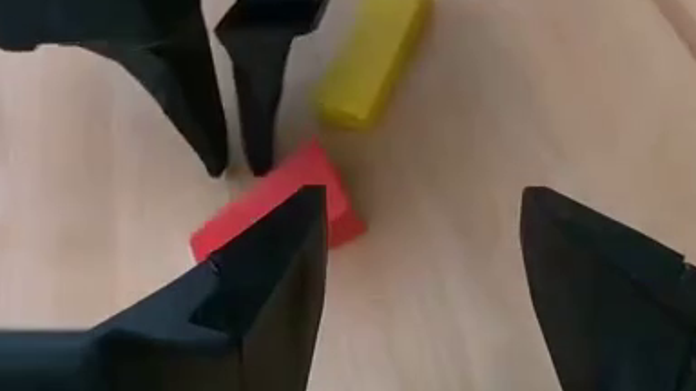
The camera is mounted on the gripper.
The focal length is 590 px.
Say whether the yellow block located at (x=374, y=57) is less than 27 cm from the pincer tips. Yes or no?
yes
